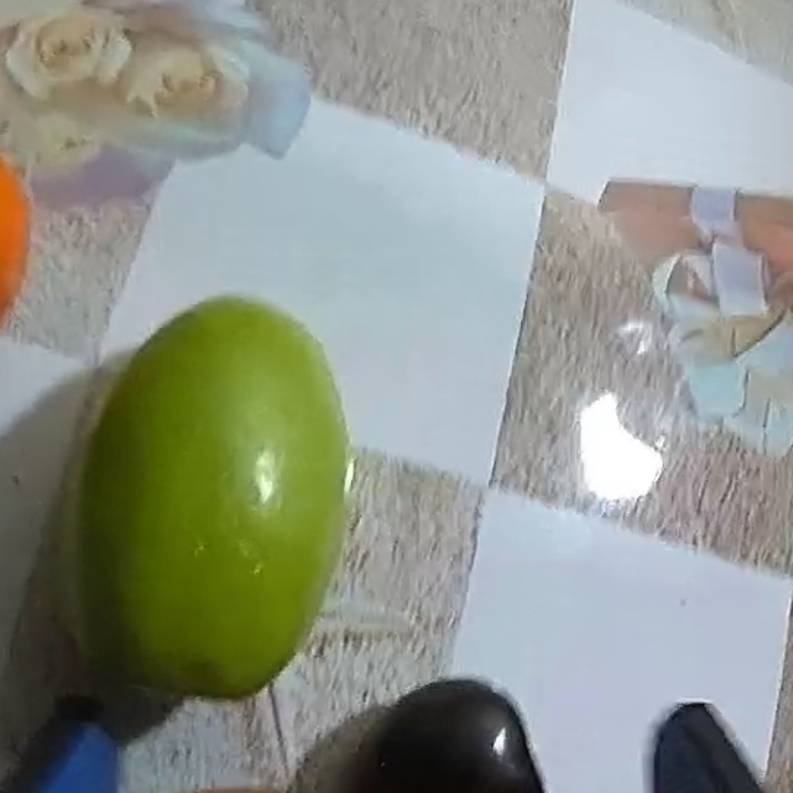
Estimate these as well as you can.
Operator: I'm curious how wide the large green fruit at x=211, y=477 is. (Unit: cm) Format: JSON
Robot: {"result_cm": 3.3}
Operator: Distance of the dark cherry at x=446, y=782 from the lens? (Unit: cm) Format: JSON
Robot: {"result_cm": 11.5}
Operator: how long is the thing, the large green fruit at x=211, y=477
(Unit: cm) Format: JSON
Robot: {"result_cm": 5.0}
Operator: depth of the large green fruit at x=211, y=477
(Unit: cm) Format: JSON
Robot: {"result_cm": 10.2}
